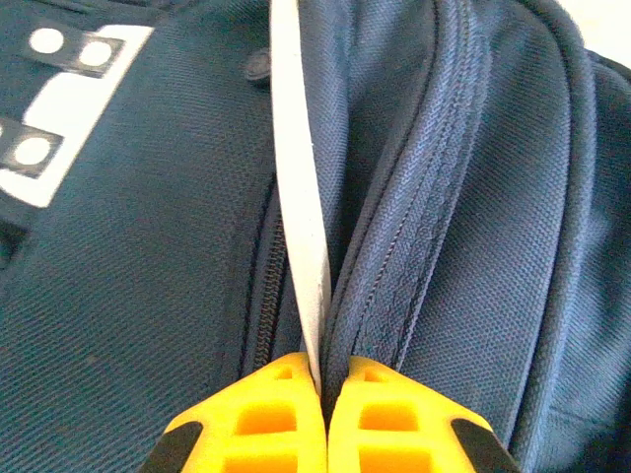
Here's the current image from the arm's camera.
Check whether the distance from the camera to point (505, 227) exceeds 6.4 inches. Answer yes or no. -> no
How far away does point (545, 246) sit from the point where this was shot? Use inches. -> 3.5 inches
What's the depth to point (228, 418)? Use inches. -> 2.6 inches
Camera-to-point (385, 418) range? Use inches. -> 2.8 inches
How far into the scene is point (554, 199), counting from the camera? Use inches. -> 3.6 inches
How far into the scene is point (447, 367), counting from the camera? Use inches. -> 3.5 inches
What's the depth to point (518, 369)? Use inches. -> 3.3 inches
